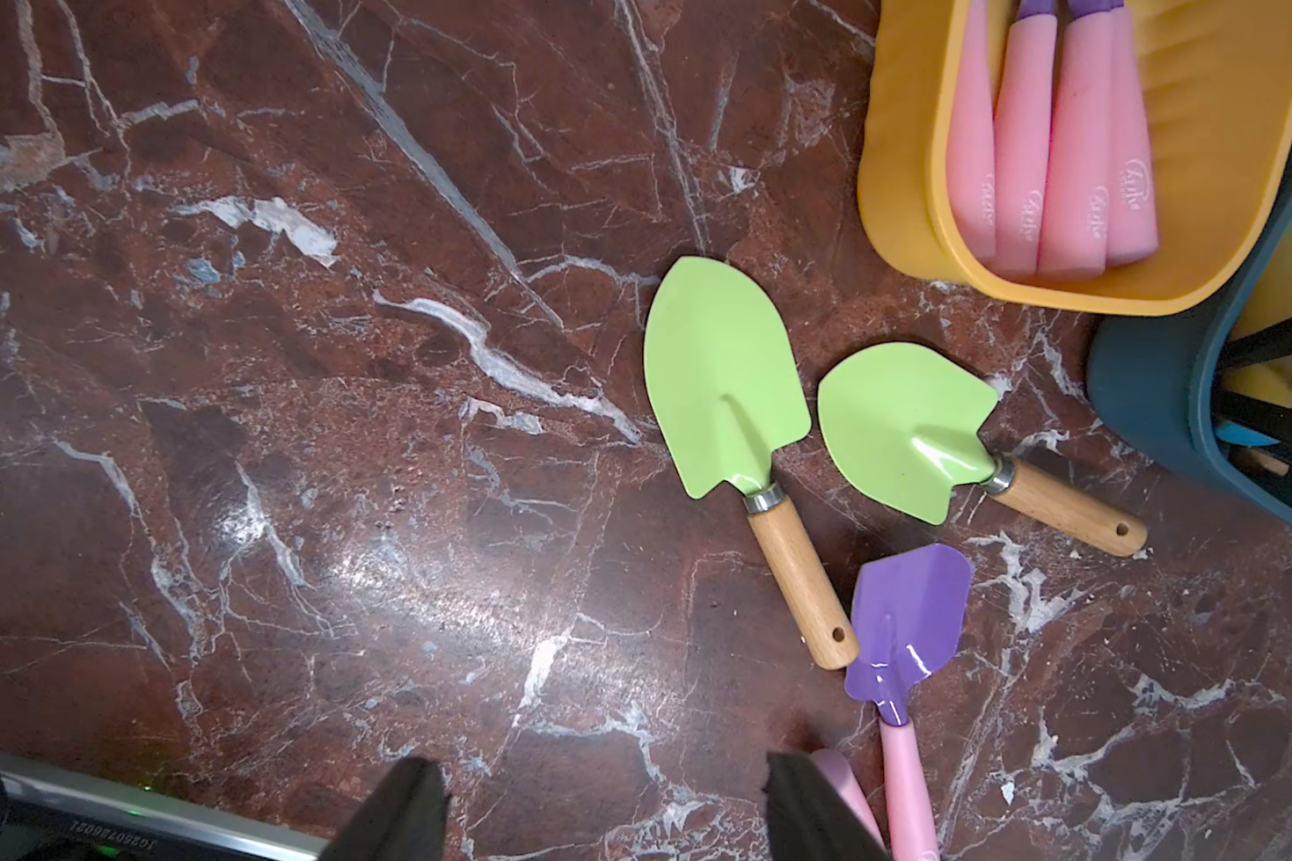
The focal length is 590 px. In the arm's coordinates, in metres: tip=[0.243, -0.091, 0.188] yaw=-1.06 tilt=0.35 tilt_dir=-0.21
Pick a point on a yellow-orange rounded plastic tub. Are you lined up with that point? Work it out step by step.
Yellow-orange rounded plastic tub: at (1229, 12)
Where the gripper would land: (509, 485)
Error right in the picture ~ 0.306 m
Error up in the picture ~ 0.186 m
Picture right, in the arm's axes = (cos(yaw), sin(yaw)) = (cos(-1.06), sin(-1.06)) = (0.489, -0.872)
Picture up, in the arm's axes = (-sin(yaw), cos(yaw)) = (0.872, 0.489)
Move = error right * picture right + error up * picture up = 0.306 * (0.489, -0.872) + 0.186 * (0.872, 0.489) = (0.312, -0.176) m
Target = tip + move = (0.243, -0.091) + (0.312, -0.176) = (0.555, -0.267) m
Distance to move = sqrt(0.312**2 + (-0.176)**2) = 0.358 m
Lined up (within 0.02 m)? 0.358 >= 0.02, so no
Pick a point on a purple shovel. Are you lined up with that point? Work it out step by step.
Purple shovel: at (1100, 185)
Where the gripper would land: (509, 485)
Error right in the picture ~ 0.252 m
Error up in the picture ~ 0.120 m
Picture right, in the arm's axes = (cos(yaw), sin(yaw)) = (cos(-1.06), sin(-1.06)) = (0.489, -0.872)
Picture up, in the arm's axes = (-sin(yaw), cos(yaw)) = (0.872, 0.489)
Move = error right * picture right + error up * picture up = 0.252 * (0.489, -0.872) + 0.120 * (0.872, 0.489) = (0.228, -0.161) m
Target = tip + move = (0.243, -0.091) + (0.228, -0.161) = (0.471, -0.252) m
Distance to move = sqrt(0.228**2 + (-0.161)**2) = 0.279 m
Lined up (within 0.02 m)? 0.279 >= 0.02, so no
